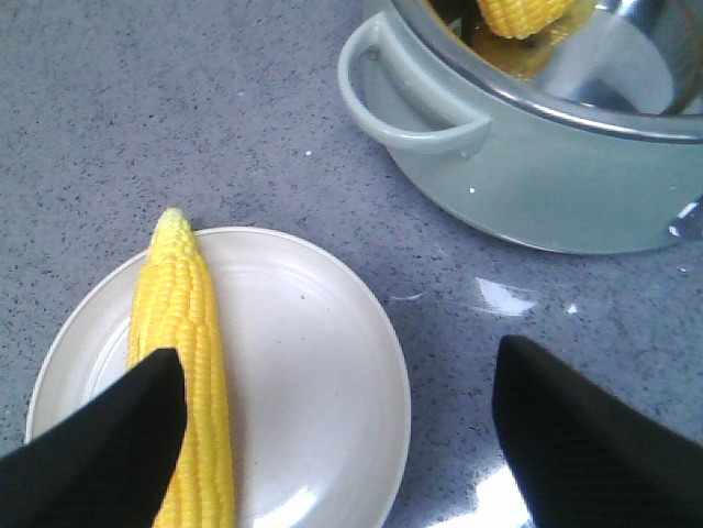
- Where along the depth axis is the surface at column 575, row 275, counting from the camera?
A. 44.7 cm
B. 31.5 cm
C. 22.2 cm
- B. 31.5 cm
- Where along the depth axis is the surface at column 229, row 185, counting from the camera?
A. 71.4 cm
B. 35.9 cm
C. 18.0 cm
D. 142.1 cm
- B. 35.9 cm
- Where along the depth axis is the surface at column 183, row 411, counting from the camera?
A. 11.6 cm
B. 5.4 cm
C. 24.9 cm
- A. 11.6 cm
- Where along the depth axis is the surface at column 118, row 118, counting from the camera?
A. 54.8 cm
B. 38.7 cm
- B. 38.7 cm
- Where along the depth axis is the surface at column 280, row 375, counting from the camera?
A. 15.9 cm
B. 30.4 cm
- B. 30.4 cm
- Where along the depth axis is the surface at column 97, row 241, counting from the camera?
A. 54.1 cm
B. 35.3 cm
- B. 35.3 cm
